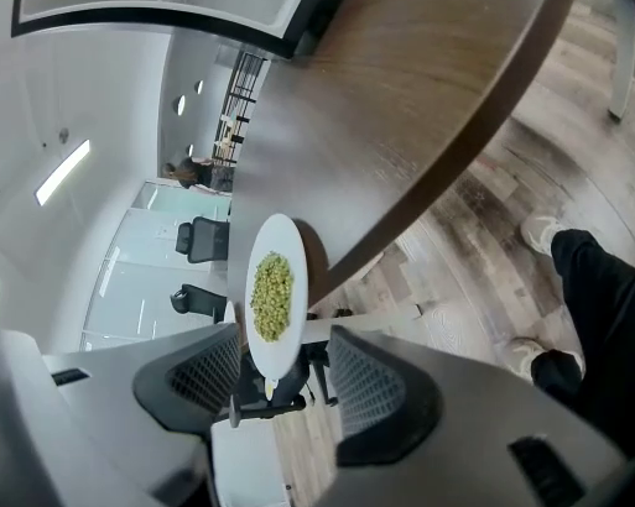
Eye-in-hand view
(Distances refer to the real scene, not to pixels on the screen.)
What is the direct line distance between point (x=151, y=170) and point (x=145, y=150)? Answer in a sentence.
Measured in 3D, the distance from point (x=151, y=170) to point (x=145, y=150) is 46.9 cm.
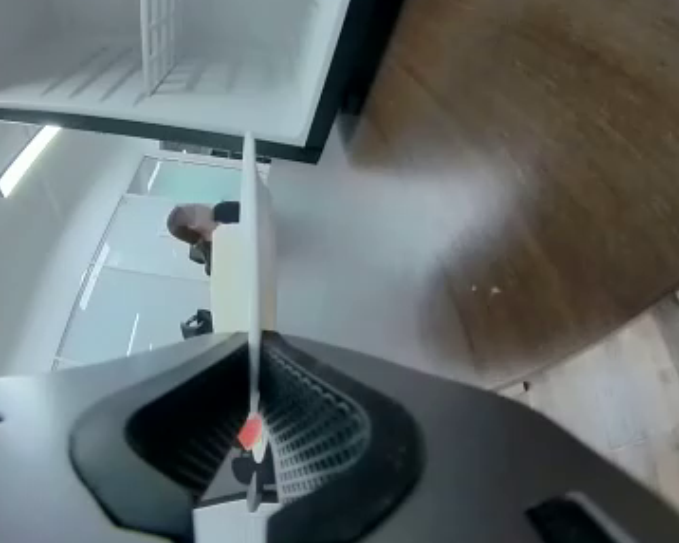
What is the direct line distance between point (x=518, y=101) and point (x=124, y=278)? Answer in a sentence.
Measured in 3D, the distance from point (x=518, y=101) to point (x=124, y=278) is 347.7 cm.
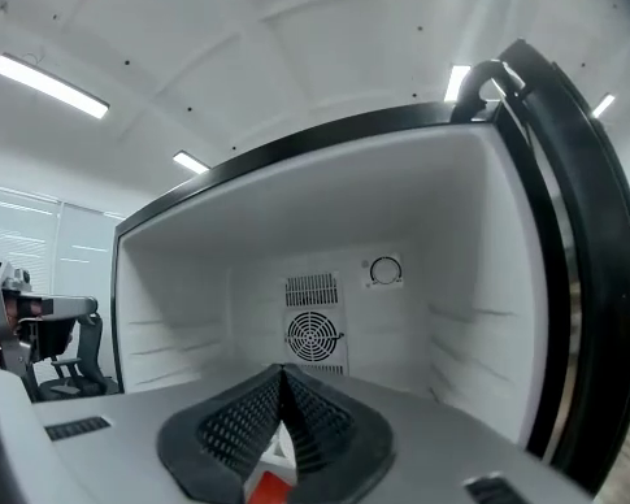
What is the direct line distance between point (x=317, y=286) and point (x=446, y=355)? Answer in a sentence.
Measured in 3D, the distance from point (x=317, y=286) to point (x=446, y=355) is 20.1 cm.
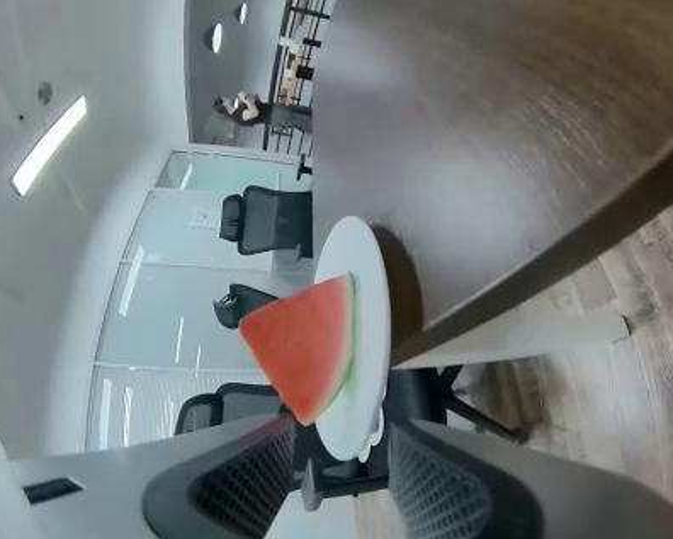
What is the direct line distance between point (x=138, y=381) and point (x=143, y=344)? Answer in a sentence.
Measured in 3D, the distance from point (x=138, y=381) to point (x=143, y=344) is 35.1 cm.
